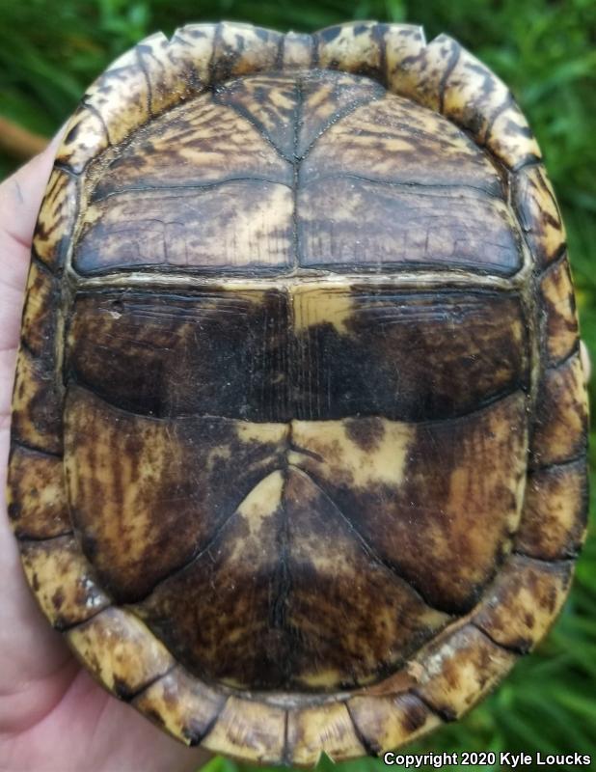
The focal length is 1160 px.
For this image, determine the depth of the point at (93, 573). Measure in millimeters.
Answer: 217 millimeters
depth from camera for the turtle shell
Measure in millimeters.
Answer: 204 millimeters
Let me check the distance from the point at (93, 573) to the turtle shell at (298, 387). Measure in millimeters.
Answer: 53 millimeters
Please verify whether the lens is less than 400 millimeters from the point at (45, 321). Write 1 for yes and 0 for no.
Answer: 1
